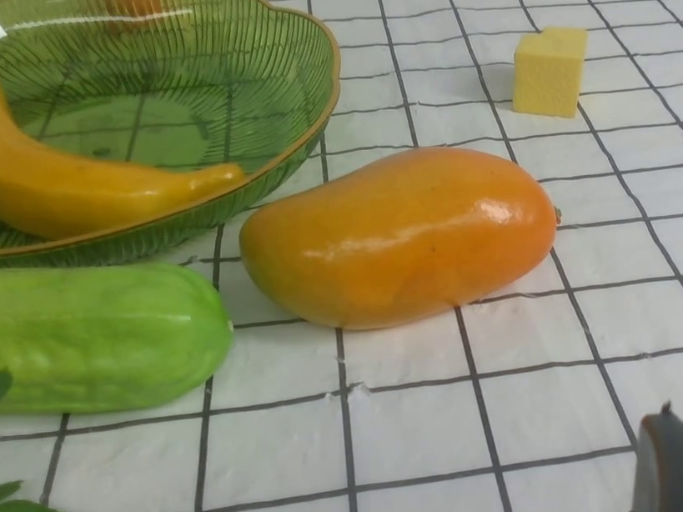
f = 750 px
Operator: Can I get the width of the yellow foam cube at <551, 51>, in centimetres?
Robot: That'd be about 3.6 cm.
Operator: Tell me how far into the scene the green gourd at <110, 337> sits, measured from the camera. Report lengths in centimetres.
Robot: 24.0 cm from the camera.
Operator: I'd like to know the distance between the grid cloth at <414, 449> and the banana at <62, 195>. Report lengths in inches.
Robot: My estimate is 7.3 in.
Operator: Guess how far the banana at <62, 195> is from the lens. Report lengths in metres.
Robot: 0.314 m from the camera.
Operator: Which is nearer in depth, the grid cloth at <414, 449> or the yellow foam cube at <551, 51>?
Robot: The grid cloth is closer.
